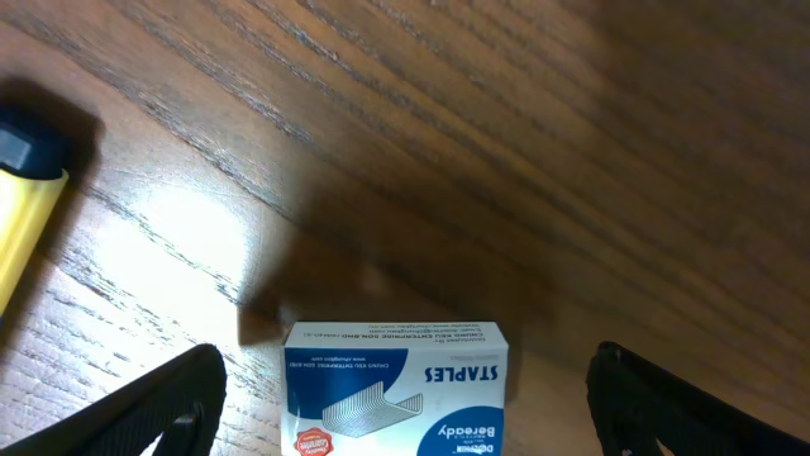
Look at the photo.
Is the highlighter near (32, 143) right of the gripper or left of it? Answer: left
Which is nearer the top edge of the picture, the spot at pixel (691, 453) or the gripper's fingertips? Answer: the gripper's fingertips
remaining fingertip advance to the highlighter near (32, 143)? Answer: 0.8 cm
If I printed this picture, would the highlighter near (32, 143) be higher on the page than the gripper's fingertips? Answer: yes
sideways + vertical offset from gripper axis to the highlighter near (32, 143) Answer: 7.3 cm left / 5.2 cm up
